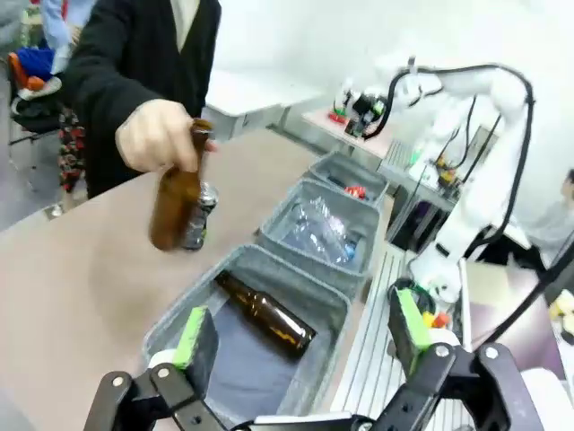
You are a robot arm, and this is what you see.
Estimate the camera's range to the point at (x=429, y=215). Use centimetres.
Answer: Around 227.6 centimetres.
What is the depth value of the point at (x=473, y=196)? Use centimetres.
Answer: 82.1 centimetres, roughly.
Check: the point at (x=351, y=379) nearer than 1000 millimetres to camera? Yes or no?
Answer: Yes
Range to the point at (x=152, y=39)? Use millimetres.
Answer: Approximately 665 millimetres.
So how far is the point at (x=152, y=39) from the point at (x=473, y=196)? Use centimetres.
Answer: About 95.2 centimetres.
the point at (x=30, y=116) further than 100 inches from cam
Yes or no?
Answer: No
